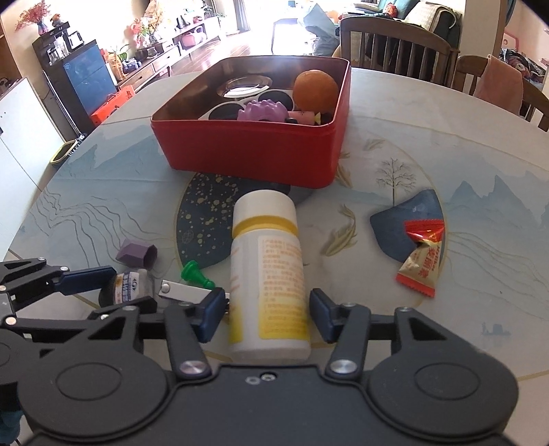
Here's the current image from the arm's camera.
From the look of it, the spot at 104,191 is 26.7 cm from the camera.
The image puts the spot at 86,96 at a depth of 145.8 cm.
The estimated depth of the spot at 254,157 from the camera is 21.4 cm.
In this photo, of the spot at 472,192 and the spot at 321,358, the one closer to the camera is the spot at 321,358.
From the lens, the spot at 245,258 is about 14.5 cm away.
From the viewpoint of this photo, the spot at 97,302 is 18.5 cm away.
